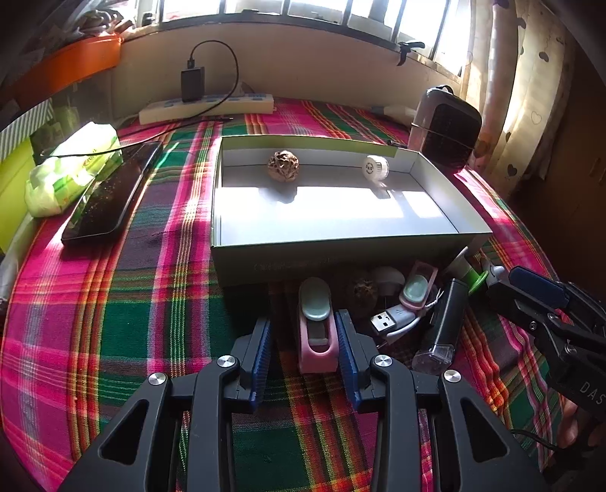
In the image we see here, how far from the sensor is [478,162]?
40.8 centimetres

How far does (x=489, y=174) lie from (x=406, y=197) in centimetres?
41.2

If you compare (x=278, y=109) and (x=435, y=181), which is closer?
(x=435, y=181)

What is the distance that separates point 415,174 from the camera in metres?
0.27

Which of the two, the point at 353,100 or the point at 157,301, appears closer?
the point at 157,301

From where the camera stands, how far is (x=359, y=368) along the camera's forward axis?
2.89 inches

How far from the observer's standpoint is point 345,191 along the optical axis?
0.719 ft

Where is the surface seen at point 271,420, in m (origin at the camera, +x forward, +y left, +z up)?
(0.094, 0.015, -0.081)

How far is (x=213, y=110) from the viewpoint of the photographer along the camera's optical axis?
32.6cm

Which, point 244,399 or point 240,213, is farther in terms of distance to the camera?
point 240,213

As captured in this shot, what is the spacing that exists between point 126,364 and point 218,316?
6.6 cm

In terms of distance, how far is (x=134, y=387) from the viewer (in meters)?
0.09

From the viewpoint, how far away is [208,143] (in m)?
0.25

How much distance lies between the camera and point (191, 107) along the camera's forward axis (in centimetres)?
31.1

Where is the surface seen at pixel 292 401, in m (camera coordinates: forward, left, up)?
(0.102, 0.005, -0.073)

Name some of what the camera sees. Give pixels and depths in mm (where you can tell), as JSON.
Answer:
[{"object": "black rectangular lighter-like stick", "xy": [443, 325], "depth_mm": 113}, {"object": "small white round cap", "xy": [374, 167], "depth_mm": 227}, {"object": "wrinkled brown walnut", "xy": [283, 166], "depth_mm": 195}, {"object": "black phone", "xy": [110, 196], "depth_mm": 157}, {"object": "green tissue pack", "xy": [71, 166]}, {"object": "white USB plug", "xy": [390, 321], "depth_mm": 121}]

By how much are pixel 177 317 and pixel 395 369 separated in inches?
4.58
